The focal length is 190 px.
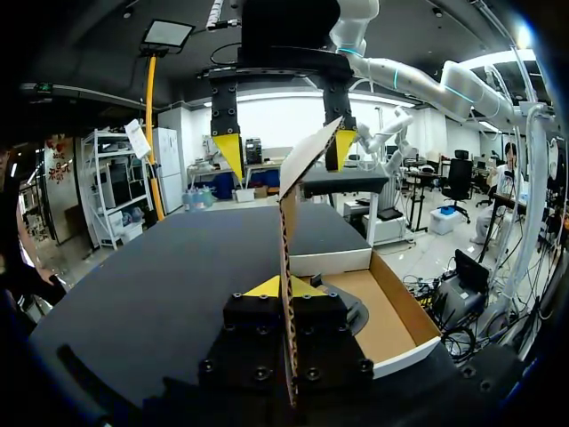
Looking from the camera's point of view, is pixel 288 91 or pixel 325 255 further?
pixel 288 91

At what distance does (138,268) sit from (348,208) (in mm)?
2105

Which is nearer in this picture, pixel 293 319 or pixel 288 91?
pixel 293 319

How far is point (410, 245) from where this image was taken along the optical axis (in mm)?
1698

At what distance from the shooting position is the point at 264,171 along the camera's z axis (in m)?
4.37

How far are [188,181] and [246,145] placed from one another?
67.42 inches

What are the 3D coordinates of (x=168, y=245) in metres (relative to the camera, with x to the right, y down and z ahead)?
(-0.313, 0.097, 0.425)

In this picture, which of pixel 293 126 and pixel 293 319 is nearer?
pixel 293 319

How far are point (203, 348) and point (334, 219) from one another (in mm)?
463

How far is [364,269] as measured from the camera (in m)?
0.28

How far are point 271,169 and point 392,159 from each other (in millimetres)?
3122

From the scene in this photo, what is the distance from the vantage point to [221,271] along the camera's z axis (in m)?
0.31

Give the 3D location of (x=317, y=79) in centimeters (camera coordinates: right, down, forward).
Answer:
(2.8, -11.3, 13.4)

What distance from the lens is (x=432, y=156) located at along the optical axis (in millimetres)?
4258

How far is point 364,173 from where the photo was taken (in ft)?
4.90

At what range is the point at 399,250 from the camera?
1645mm

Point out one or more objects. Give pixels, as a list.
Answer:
- lid [285, 222]

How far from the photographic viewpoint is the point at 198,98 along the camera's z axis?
3813mm
